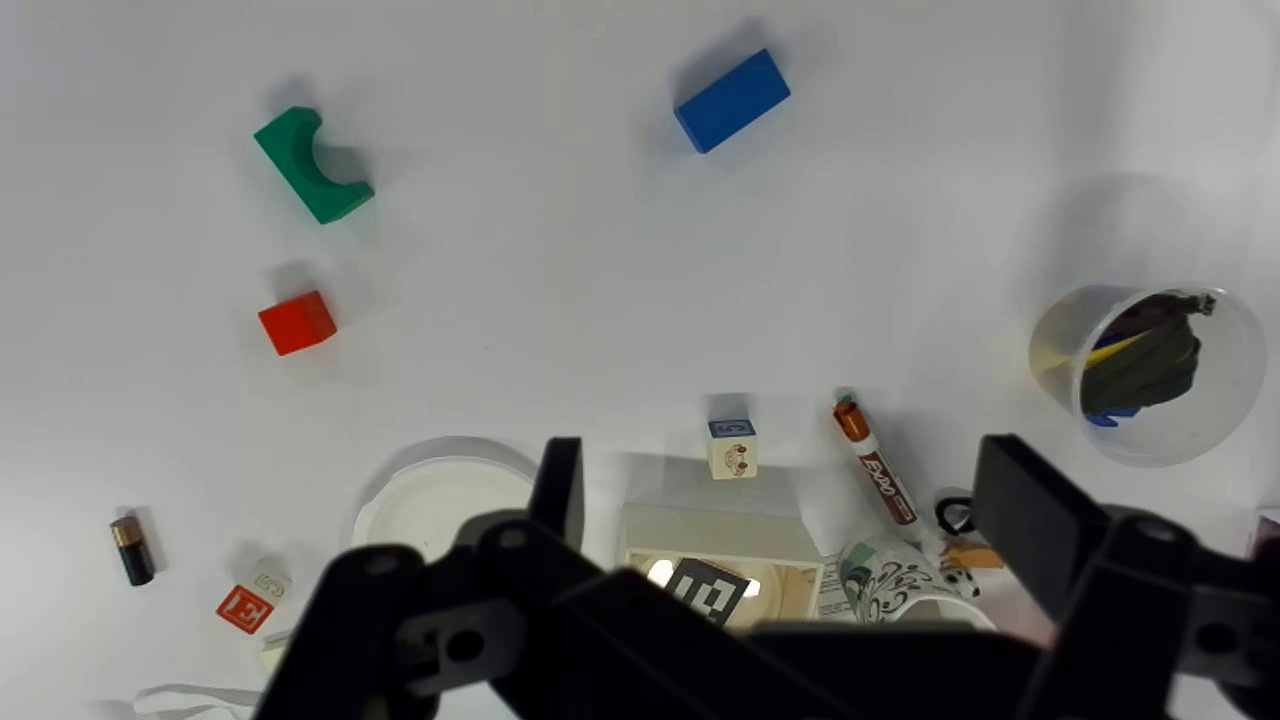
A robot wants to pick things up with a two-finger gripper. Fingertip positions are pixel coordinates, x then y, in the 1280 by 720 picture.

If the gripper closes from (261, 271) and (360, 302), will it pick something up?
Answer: No

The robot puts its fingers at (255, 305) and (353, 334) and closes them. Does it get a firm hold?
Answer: Yes

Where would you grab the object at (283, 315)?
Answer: [[253, 341], [355, 296]]

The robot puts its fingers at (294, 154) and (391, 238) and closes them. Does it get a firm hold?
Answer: No

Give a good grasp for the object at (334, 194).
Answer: [[281, 194], [346, 151]]

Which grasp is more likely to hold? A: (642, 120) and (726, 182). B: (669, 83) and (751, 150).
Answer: B

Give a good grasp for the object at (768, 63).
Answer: [[705, 66], [751, 141]]

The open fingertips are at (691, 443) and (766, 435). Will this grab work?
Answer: Yes

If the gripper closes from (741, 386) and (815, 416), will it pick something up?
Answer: No

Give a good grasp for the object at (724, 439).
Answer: [[691, 446], [765, 440]]

